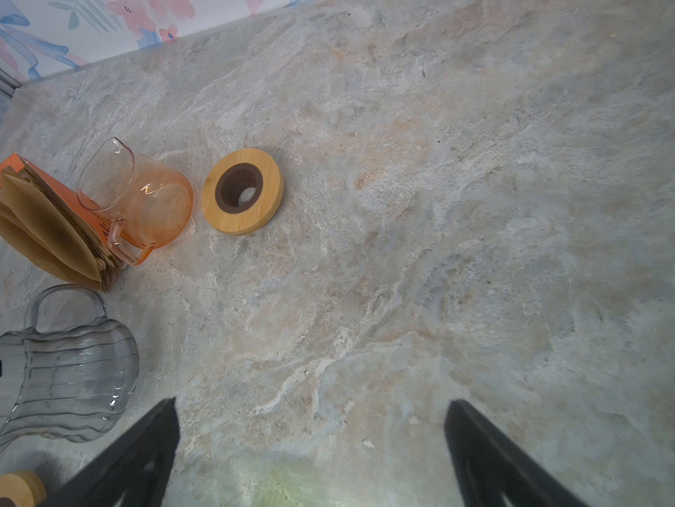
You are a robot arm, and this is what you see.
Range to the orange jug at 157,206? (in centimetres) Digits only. 36.7
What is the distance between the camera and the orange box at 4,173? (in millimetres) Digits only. 267
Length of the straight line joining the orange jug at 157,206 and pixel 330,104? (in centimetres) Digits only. 26.2
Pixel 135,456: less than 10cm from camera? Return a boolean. true
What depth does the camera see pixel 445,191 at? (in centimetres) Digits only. 29.7
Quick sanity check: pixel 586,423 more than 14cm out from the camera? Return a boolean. true
